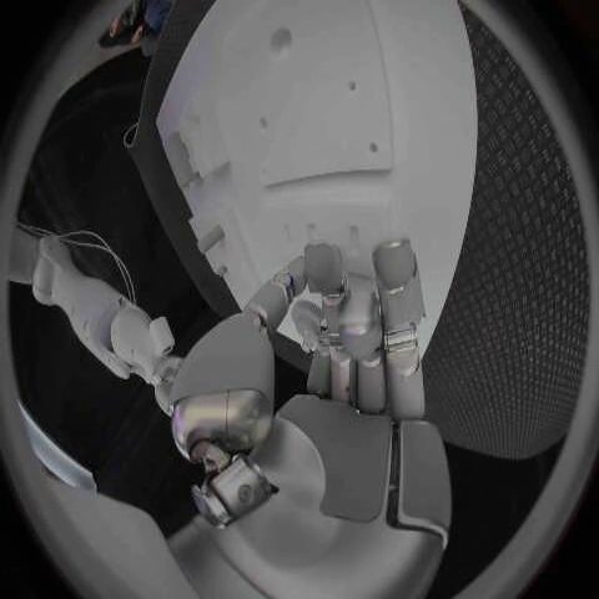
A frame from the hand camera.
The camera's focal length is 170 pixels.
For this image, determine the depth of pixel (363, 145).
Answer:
0.080 m from the camera.
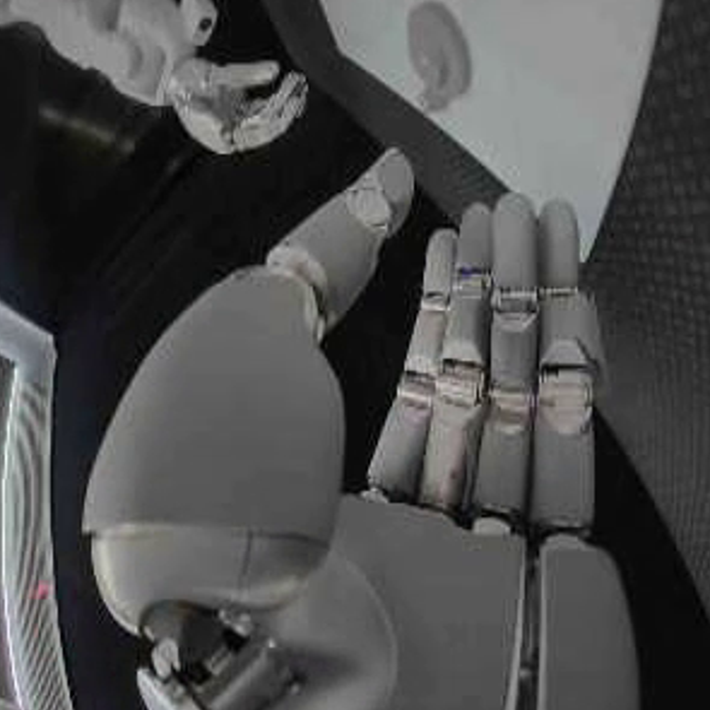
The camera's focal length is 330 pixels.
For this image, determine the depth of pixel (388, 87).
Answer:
0.336 m from the camera.
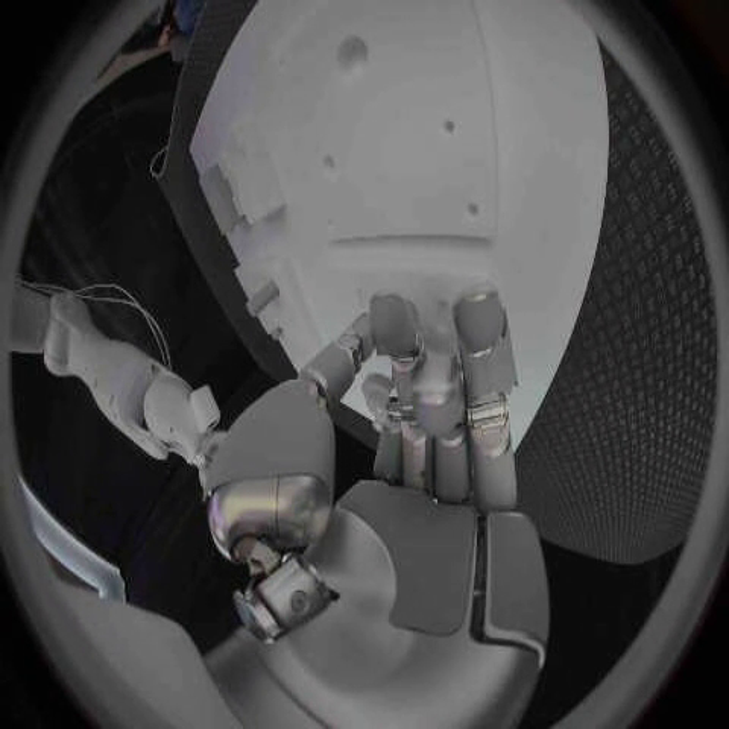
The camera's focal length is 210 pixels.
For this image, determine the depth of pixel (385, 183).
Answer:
0.092 m from the camera.
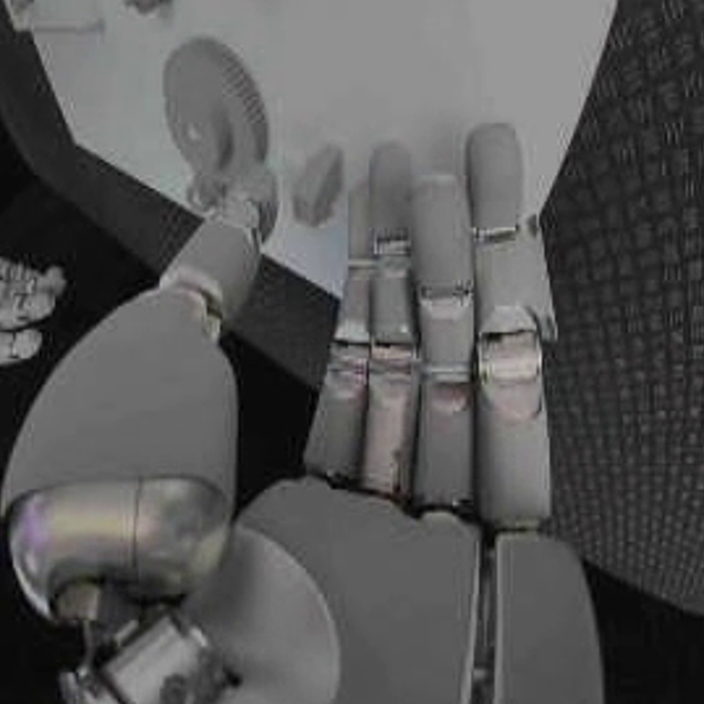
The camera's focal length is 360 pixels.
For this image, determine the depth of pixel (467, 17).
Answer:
0.080 m from the camera.
